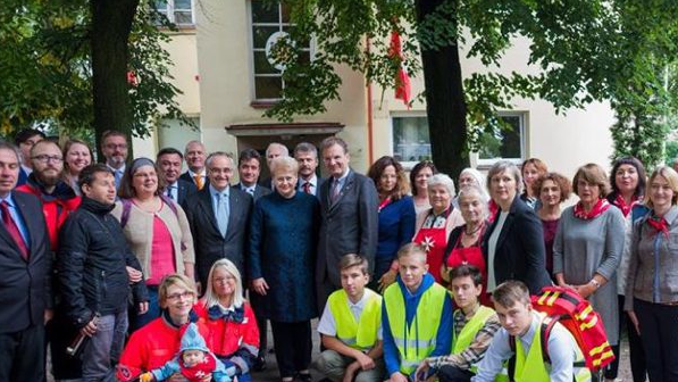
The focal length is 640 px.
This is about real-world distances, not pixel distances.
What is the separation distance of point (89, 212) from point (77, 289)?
53cm

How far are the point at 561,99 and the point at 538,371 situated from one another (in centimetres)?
421

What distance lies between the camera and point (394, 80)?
40.6ft

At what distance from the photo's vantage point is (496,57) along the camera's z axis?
990 centimetres

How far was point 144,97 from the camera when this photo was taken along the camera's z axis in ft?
35.1

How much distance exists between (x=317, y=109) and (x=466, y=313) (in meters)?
8.07

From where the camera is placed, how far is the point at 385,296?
4.65 m

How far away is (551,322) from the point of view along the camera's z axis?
381 centimetres

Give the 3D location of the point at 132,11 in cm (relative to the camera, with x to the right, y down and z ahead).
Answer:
(-253, -219, 802)

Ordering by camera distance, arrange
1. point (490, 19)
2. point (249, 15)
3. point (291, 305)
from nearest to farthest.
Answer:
point (291, 305)
point (490, 19)
point (249, 15)

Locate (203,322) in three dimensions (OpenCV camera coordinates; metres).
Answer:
(-0.96, 0.94, 4.61)

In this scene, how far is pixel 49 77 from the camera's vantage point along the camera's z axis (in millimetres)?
8224

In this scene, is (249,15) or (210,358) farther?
(249,15)

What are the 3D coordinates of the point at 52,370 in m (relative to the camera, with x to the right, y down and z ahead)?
(-2.21, 1.39, 5.08)

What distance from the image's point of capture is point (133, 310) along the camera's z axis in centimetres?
501

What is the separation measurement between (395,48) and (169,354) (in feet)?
29.0

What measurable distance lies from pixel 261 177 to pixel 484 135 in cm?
674

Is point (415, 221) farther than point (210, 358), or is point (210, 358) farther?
point (415, 221)

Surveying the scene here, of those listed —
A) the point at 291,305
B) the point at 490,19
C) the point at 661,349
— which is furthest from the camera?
the point at 490,19

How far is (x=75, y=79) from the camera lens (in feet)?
32.7

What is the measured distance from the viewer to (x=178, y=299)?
4.32 meters

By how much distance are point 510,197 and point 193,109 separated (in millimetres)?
14669

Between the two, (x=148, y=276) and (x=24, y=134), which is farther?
(x=24, y=134)
